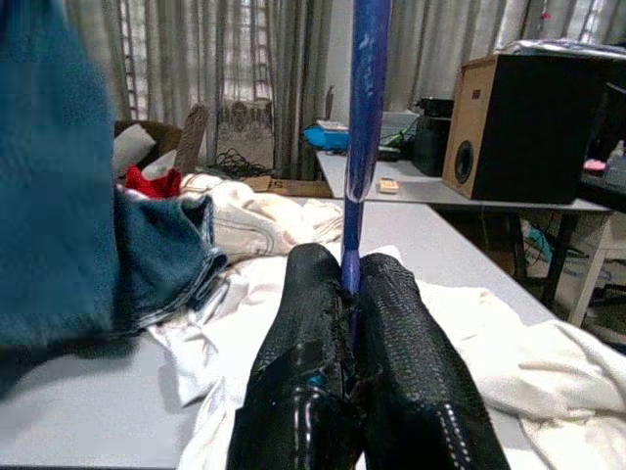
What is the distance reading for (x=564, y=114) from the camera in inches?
34.81

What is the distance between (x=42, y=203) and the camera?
282 millimetres

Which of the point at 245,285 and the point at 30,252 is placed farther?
the point at 245,285

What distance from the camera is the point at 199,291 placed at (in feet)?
1.31

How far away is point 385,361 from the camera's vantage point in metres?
0.06

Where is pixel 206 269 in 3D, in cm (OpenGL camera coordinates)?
(-10.6, -3.7, -40.0)

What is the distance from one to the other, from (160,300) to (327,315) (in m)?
0.35

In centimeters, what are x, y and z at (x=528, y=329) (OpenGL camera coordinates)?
(18.4, -8.2, -33.7)

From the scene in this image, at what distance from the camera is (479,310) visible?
0.41 meters

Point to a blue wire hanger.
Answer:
[364, 117]

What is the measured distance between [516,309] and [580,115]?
0.65m

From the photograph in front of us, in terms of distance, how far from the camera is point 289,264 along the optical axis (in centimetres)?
9.5

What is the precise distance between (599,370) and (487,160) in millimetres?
714

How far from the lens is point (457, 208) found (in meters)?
0.94

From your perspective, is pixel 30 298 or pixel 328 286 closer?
pixel 328 286

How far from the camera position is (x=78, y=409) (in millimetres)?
294

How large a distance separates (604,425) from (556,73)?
0.81 meters

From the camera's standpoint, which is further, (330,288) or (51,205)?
(51,205)
